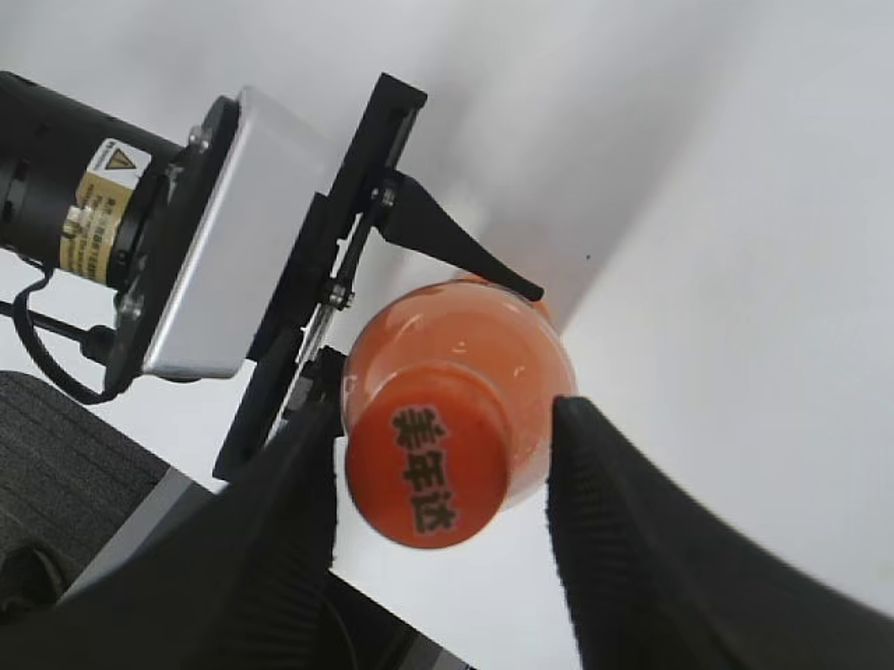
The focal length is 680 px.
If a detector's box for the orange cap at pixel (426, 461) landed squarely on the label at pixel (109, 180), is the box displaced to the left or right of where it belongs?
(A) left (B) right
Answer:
A
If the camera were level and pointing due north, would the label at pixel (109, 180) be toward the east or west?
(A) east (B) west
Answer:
B
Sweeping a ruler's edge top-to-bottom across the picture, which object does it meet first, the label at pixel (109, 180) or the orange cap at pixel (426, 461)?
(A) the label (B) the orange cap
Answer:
A
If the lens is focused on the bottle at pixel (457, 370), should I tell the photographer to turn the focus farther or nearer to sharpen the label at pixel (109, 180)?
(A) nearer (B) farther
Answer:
B
